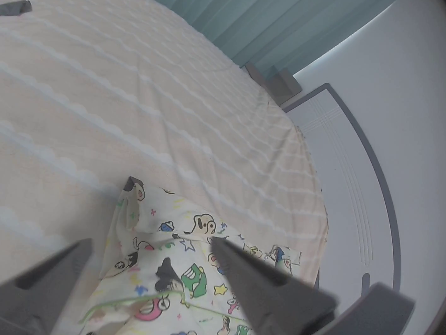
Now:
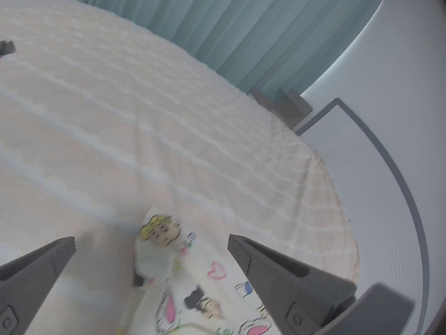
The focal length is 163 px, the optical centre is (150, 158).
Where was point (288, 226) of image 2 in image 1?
[260, 177]
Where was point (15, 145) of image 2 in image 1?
[46, 79]
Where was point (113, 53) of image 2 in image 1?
[117, 17]
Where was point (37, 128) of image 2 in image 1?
[62, 70]
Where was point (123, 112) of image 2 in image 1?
[127, 65]
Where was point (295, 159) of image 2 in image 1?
[275, 128]
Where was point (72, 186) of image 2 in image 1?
[91, 110]
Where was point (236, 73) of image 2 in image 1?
[231, 46]
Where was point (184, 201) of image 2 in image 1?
[173, 133]
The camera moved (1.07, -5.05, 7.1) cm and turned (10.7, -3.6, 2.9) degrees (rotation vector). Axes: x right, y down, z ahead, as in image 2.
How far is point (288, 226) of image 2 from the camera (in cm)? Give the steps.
In image 1: (260, 177)
Lens distortion: too large to triangulate
Estimated depth ≈ 28.9 cm
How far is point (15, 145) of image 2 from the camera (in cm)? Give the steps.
In image 1: (46, 79)
Lens distortion: too large to triangulate
Estimated depth ≈ 15.0 cm
